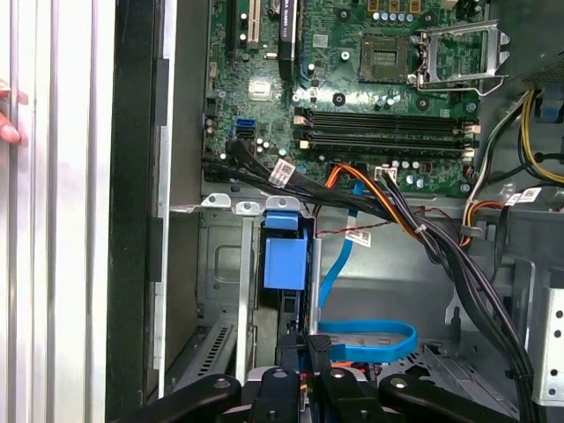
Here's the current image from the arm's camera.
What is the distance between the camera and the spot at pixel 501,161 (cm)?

32.4cm

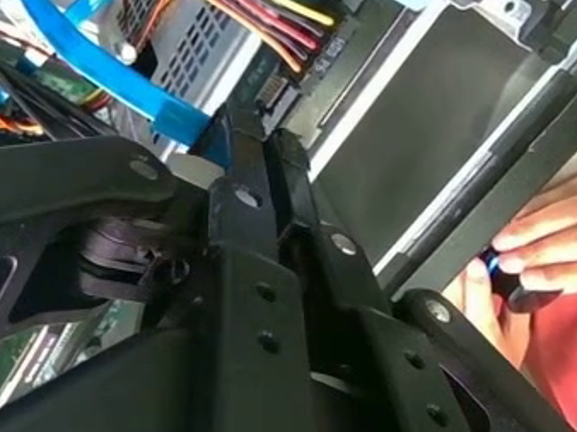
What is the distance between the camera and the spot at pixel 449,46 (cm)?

26.1cm

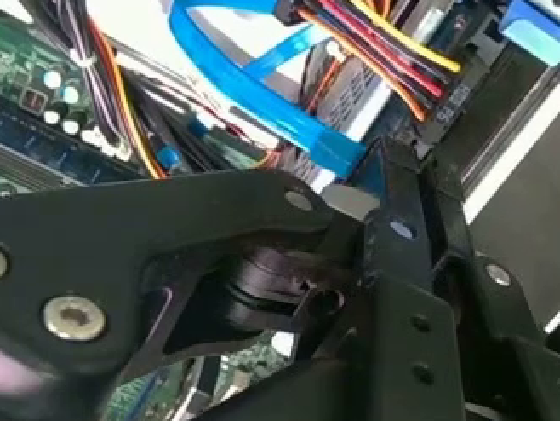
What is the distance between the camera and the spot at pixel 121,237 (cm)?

8.9cm

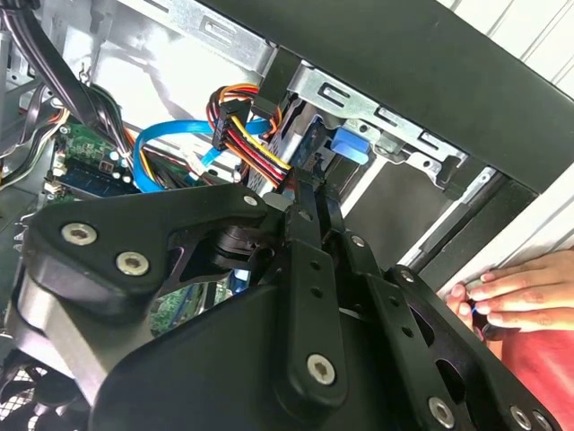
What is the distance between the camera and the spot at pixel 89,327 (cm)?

6.7cm

